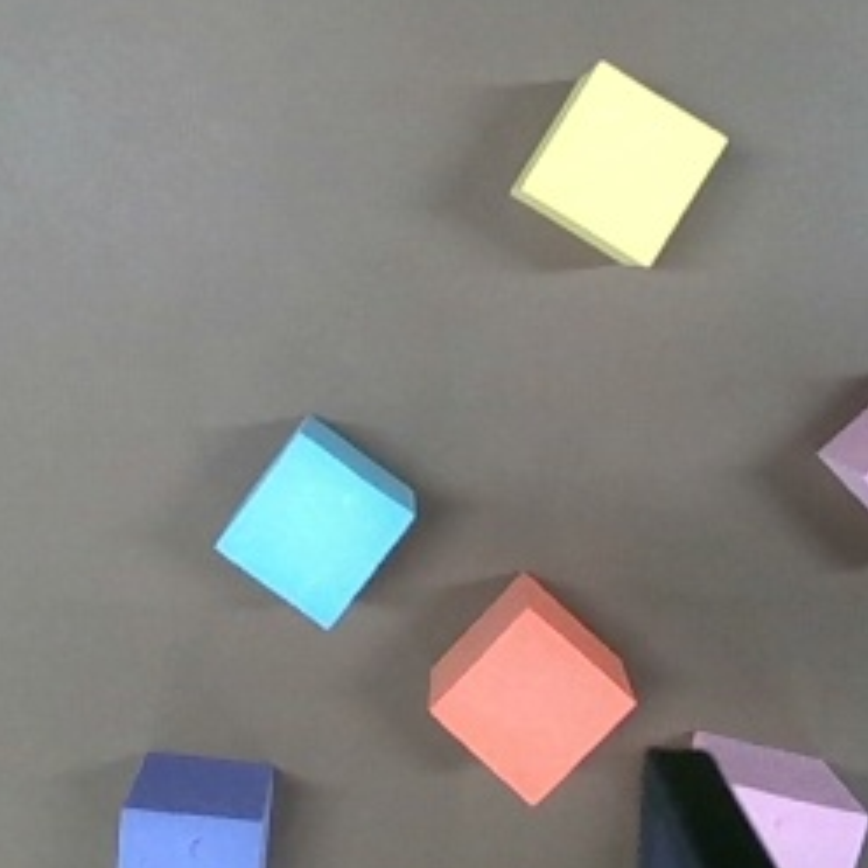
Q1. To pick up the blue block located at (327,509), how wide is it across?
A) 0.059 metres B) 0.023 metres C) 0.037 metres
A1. A) 0.059 metres

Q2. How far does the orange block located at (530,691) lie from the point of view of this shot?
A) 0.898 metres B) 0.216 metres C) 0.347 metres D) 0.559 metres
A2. D) 0.559 metres

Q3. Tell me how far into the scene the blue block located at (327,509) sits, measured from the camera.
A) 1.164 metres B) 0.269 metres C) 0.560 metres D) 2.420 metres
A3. C) 0.560 metres

